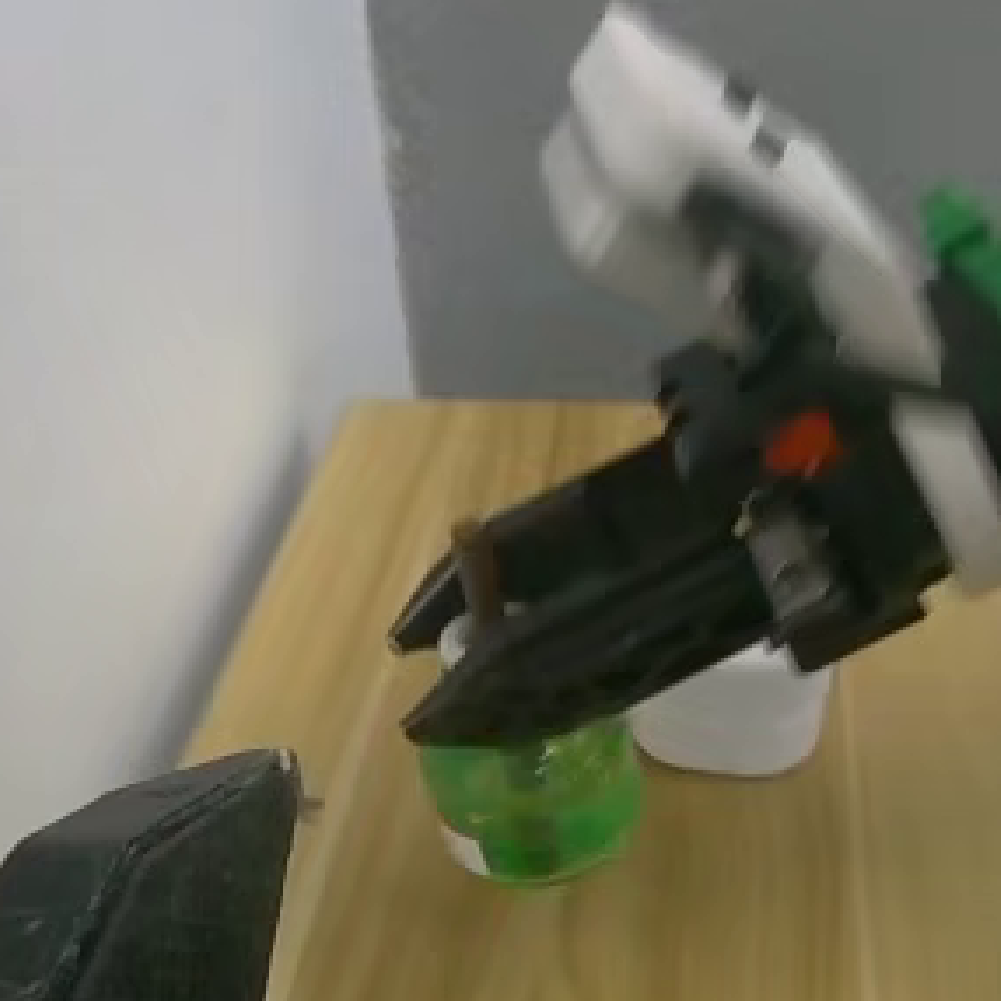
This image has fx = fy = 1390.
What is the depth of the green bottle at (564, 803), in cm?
31.4
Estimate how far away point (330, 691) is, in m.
0.422
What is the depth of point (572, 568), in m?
0.266
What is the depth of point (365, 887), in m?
0.359
